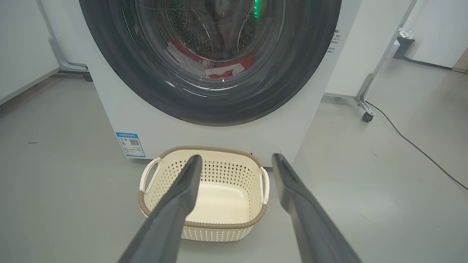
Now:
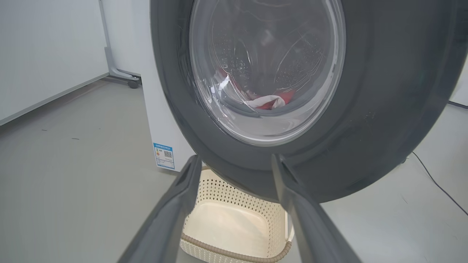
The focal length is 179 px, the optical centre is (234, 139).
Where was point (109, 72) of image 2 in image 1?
[60, 67]
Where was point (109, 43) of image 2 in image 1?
[52, 33]
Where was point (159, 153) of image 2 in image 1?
[125, 143]
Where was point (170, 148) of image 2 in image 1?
[135, 135]
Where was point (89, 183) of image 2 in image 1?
[53, 184]
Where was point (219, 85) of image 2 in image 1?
[176, 59]
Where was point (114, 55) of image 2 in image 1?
[62, 47]
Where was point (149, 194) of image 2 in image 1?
[121, 186]
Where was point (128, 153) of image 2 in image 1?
[93, 148]
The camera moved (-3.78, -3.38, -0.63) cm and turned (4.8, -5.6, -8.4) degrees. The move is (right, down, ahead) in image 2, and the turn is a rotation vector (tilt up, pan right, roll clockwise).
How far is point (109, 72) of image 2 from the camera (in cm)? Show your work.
Same point in image 1: (60, 67)
Lens distortion: too large to triangulate
Depth ≈ 102.5 cm
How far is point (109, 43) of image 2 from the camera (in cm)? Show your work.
Same point in image 1: (52, 33)
Lens distortion: too large to triangulate
Depth ≈ 97.4 cm
